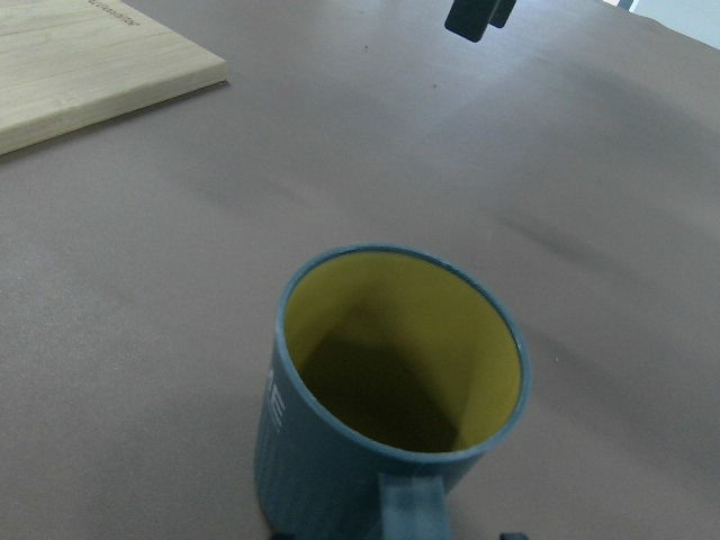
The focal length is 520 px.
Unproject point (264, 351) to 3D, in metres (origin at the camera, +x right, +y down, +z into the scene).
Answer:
(-0.048, 0.039, 0.263)

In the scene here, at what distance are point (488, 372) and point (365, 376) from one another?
65mm

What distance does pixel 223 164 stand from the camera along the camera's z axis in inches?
14.32

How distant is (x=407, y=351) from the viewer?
0.215 meters

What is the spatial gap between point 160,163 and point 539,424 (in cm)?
28.2

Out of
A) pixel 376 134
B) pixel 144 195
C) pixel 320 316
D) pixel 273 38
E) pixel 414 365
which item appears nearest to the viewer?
pixel 320 316

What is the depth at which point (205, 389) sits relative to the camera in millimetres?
239

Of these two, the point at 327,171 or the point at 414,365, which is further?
the point at 327,171

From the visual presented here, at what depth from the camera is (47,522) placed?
187mm

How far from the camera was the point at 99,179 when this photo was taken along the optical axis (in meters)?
0.322

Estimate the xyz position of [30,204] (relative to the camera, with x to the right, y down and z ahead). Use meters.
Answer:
(-0.185, -0.039, 0.294)

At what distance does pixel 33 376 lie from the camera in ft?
0.733

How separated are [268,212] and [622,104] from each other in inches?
20.94

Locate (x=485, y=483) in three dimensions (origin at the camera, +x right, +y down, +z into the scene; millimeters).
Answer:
(57, 97, 240)

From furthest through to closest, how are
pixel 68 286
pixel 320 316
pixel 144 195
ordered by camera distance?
pixel 144 195
pixel 68 286
pixel 320 316

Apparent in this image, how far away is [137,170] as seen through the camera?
1.106 feet

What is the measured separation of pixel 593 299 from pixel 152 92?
1.149 ft

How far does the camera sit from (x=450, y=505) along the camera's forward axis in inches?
8.99

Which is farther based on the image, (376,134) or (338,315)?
(376,134)

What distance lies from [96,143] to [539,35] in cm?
67.9

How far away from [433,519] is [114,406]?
15.4 cm

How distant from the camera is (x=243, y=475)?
21.6 cm

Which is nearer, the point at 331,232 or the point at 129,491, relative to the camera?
the point at 129,491
